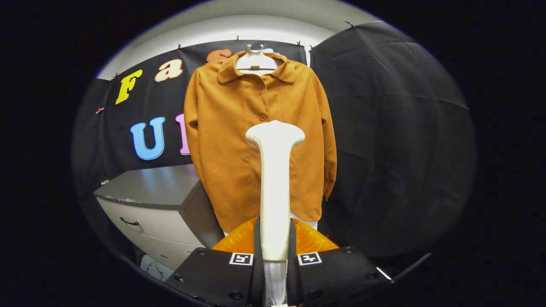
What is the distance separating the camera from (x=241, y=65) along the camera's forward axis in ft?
1.073

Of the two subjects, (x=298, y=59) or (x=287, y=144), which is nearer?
(x=287, y=144)

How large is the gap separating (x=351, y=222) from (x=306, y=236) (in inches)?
37.05

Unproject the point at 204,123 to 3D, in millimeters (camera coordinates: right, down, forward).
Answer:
(-195, -110, 332)

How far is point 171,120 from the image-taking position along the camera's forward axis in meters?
0.705

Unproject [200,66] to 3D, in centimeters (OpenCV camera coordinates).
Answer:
(-55.6, -78.2, 68.3)

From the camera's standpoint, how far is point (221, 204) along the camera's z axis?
0.365 meters

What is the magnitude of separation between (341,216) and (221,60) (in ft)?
3.975

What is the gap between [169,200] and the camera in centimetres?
21.3

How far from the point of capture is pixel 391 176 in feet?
1.710

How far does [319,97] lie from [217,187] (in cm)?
44.3

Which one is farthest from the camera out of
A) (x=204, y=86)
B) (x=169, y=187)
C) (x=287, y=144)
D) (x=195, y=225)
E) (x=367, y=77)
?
(x=367, y=77)

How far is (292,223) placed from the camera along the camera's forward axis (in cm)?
11.8

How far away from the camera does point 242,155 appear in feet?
1.233

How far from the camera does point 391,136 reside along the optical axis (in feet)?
1.663

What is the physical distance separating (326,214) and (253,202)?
2.890 ft

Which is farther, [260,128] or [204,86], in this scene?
[204,86]
